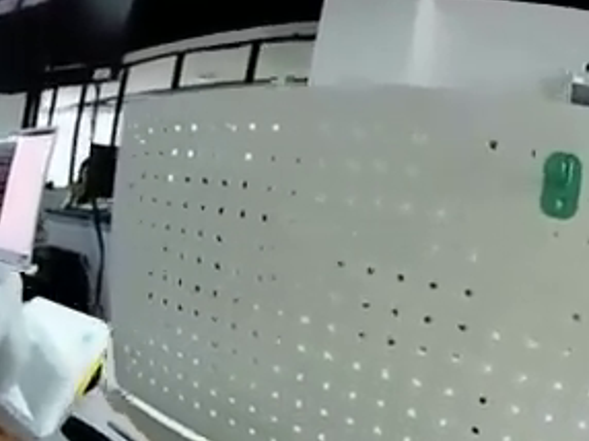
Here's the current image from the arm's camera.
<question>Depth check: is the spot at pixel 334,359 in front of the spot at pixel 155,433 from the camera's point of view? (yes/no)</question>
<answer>Yes.</answer>
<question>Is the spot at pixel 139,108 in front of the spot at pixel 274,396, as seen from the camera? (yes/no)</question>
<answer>No.</answer>
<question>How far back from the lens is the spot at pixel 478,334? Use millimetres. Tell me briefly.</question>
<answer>Around 274 millimeters.</answer>
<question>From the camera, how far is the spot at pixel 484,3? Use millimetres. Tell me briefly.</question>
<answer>Approximately 2549 millimeters.</answer>
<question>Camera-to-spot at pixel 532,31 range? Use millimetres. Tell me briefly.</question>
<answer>Close to 2377 millimeters.</answer>
